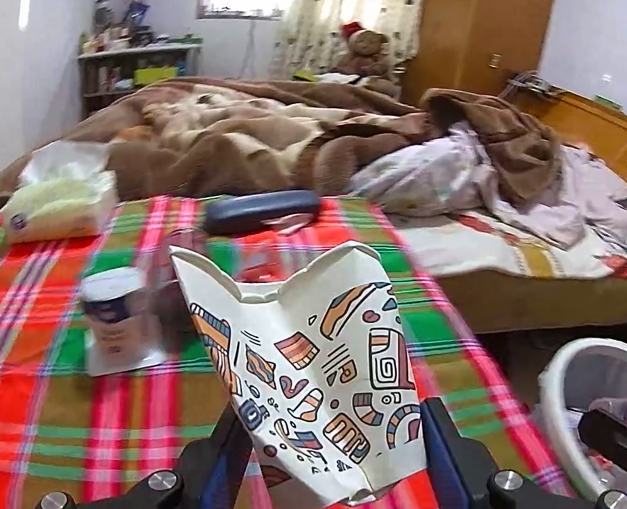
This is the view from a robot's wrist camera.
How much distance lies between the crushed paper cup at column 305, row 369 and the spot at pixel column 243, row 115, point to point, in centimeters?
They're about 91.0cm apart.

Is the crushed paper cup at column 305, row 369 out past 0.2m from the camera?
nope

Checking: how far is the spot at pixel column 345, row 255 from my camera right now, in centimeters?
Maybe 12.9cm.

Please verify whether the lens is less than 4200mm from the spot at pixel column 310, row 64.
yep

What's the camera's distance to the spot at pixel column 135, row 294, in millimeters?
That's 241mm.

